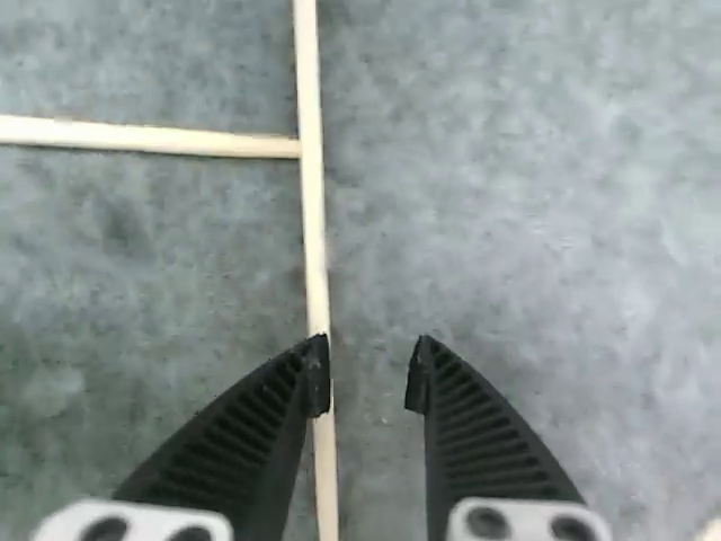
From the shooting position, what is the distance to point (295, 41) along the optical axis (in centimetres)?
14.3

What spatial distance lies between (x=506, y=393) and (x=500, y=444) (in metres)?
0.075

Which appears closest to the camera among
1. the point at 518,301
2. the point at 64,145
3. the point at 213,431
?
the point at 213,431

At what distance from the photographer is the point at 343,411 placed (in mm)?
154

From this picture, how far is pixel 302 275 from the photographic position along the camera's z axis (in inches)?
5.85

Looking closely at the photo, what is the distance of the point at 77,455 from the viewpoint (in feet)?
0.457

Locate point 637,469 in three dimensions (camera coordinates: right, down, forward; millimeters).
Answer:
(96, 70, 175)

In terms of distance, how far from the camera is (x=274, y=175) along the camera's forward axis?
146 mm

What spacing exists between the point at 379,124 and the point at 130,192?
0.237 ft

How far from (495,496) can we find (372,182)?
95 millimetres

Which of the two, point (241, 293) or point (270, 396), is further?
point (241, 293)

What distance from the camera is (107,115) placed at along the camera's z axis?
13.6 cm

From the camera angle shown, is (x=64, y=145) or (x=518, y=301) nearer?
(x=64, y=145)

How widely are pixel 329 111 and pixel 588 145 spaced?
84 millimetres

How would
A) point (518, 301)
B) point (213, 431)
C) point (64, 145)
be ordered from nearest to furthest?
point (213, 431), point (64, 145), point (518, 301)

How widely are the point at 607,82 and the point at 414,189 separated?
0.074 metres

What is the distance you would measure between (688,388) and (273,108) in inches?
6.54

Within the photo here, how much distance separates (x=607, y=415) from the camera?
0.563 feet

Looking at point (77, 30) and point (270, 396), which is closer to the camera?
point (270, 396)

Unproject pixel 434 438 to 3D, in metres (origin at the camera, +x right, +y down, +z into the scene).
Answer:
(0.015, 0.032, 0.095)

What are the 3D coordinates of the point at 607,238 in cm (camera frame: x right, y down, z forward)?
(8.2, -0.9, 16.8)

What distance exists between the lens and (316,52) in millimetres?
142

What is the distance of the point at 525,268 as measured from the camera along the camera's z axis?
0.163 meters
